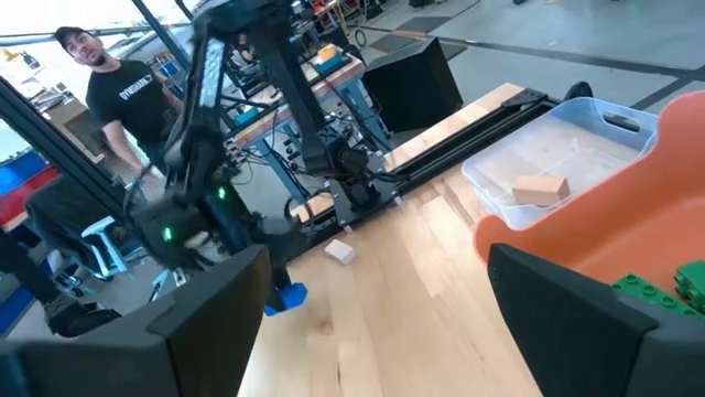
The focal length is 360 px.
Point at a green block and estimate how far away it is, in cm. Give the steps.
Pixel: (689, 277)
Endpoints: (689, 263), (689, 303)
Size in the image = 303 − 263 = 40 px
Actual size ≈ 3.5 cm
Depth = focal length × actual size / size in the image = 360 × 3.5 / 40 = 31.5 cm
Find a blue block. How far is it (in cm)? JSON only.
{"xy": [292, 293], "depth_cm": 54.0}
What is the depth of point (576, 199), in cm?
36.0
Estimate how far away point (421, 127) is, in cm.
256.1
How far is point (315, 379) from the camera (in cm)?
45.0
